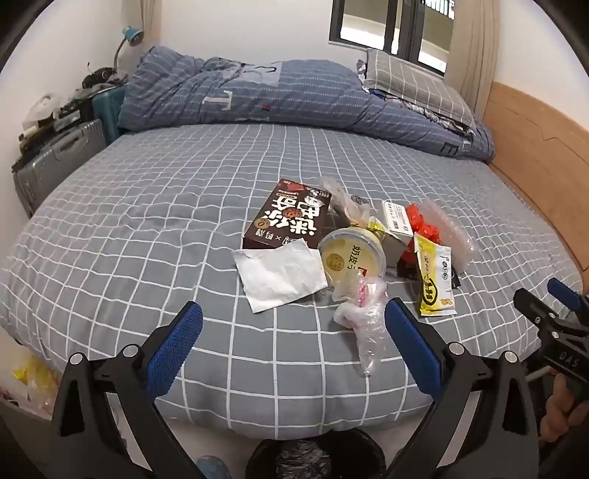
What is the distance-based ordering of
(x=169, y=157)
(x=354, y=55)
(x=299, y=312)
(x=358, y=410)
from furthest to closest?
1. (x=354, y=55)
2. (x=169, y=157)
3. (x=299, y=312)
4. (x=358, y=410)

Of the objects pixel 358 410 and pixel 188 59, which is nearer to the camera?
pixel 358 410

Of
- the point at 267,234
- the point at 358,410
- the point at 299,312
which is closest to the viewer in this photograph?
the point at 358,410

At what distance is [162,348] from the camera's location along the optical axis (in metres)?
0.07

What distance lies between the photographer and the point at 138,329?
206 millimetres

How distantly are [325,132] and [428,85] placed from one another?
0.68 meters

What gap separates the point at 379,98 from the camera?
804 mm

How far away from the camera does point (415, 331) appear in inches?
3.06

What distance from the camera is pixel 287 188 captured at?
1.179 ft

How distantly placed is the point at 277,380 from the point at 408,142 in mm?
1054

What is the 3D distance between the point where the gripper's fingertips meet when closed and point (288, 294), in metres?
0.13

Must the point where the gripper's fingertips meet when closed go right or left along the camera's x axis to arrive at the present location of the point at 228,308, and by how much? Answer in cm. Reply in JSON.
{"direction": "left", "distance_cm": 7.2}

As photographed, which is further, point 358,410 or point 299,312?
point 299,312

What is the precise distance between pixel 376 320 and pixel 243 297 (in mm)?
151

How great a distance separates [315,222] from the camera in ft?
1.02

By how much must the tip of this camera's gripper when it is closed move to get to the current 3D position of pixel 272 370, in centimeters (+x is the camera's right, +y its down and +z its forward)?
(-2.0, 9.5, 7.0)

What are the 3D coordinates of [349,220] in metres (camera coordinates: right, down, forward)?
(0.077, -0.028, 0.294)

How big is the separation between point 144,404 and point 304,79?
3.304 feet

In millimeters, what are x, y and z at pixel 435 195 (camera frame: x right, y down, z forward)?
(403, -129, 536)

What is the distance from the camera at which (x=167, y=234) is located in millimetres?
326

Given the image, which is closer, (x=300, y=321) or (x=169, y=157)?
(x=300, y=321)

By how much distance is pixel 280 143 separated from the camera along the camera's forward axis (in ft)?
2.28

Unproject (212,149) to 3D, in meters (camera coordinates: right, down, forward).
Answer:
(-0.243, -0.280, 0.619)

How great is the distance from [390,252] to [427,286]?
75 mm

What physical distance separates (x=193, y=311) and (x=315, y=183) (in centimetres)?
44.1

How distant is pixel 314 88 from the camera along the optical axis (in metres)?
0.75

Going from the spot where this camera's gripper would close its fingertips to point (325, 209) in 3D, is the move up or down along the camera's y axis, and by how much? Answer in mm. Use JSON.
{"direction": "up", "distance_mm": 83}
